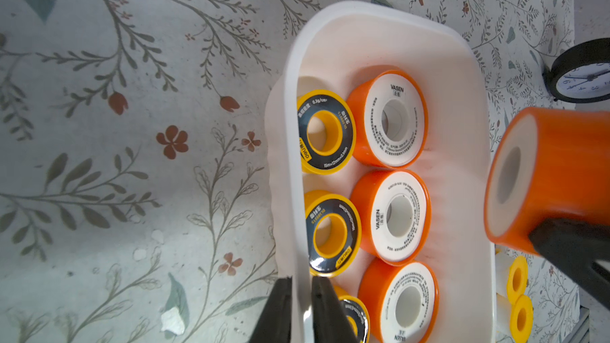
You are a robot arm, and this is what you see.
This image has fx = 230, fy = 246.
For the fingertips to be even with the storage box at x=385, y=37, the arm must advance 10 cm.
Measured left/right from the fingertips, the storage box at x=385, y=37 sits 5 cm to the right.
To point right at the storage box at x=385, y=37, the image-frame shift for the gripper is up.
